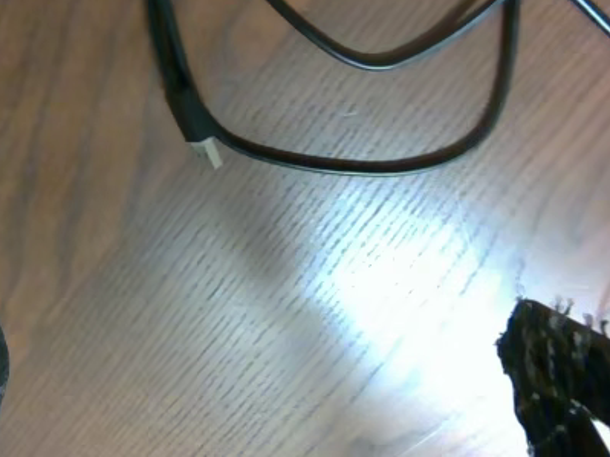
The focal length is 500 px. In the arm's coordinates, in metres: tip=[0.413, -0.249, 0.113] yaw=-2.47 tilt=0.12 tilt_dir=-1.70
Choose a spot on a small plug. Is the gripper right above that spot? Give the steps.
Small plug: pixel (196, 118)
Going straight down, the gripper lands at: (218, 165)
Error right in the picture ≈ -0.009 m
Error up in the picture ≈ 0.021 m
Picture right, in the arm's axes = (cos(yaw), sin(yaw)) = (cos(-2.47), sin(-2.47)) = (-0.783, -0.622)
Picture up, in the arm's axes = (-sin(yaw), cos(yaw)) = (0.622, -0.783)
Move = error right · picture right + error up · picture up = -0.009 · (-0.783, -0.622) + 0.021 · (0.622, -0.783) = (0.020, -0.011) m
Goal = tip + move = (0.413, -0.249) + (0.020, -0.011) = (0.433, -0.260) m
Distance to move = √(0.020² + (-0.011)²) = 0.023 m
Lined up (within 0.02 m)? 0.023 ≥ 0.02, so no
